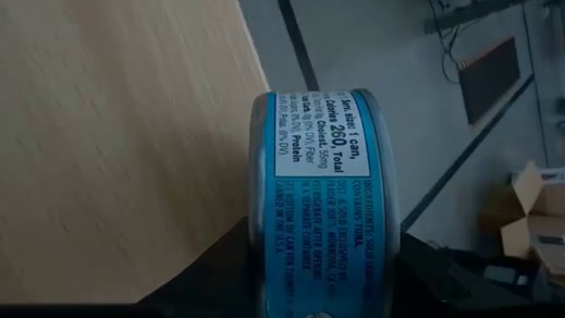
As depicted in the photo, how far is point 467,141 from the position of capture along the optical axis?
2.284 m

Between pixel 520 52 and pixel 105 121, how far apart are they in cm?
370.8

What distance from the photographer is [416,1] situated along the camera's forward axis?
6.362 feet

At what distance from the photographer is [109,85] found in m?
0.116

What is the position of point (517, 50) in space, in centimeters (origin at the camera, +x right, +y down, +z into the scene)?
(195.8, -90.1, 301.7)

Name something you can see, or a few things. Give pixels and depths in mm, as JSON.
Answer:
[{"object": "blue-labelled tin", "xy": [323, 221], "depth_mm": 78}]

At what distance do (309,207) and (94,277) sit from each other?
0.077 m

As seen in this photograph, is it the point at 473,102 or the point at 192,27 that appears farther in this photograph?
the point at 473,102

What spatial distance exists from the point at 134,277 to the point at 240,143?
0.215 feet

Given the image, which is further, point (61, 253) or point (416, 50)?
point (416, 50)

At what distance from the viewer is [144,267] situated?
119mm

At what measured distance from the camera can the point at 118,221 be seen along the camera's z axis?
114mm

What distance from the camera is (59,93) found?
0.348 ft

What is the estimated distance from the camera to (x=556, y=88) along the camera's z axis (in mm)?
3514

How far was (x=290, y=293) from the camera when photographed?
0.077 metres

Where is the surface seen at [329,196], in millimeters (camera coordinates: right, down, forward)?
(10, 9, 79)

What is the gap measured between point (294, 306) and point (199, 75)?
0.096 m

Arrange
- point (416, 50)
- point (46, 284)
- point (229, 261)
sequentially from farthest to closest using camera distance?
point (416, 50)
point (46, 284)
point (229, 261)
